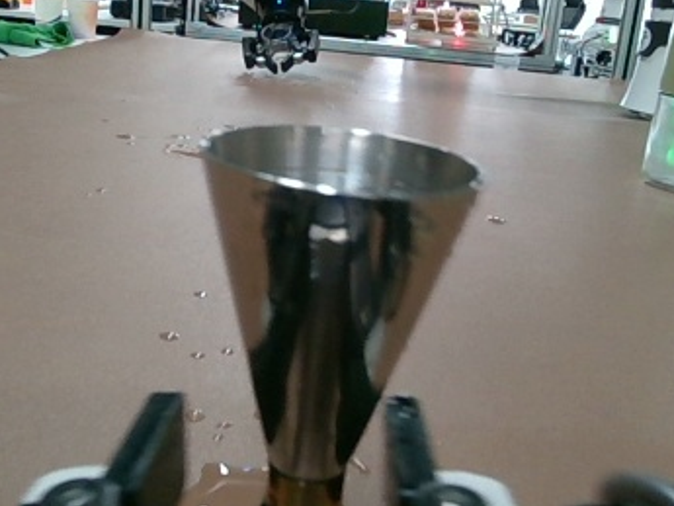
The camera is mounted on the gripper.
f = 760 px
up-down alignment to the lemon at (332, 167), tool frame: can't see any lemon
Image up/down needed from the tool axis for the steel jigger at (329, 282): up
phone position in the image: can't see any phone
